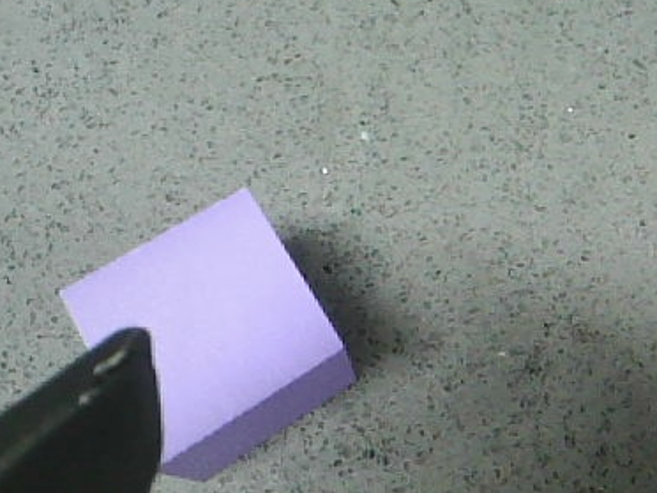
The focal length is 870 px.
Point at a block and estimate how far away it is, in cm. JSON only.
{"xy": [248, 352], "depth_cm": 25.0}
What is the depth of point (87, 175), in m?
0.330
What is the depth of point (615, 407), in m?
0.307
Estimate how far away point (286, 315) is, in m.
0.255
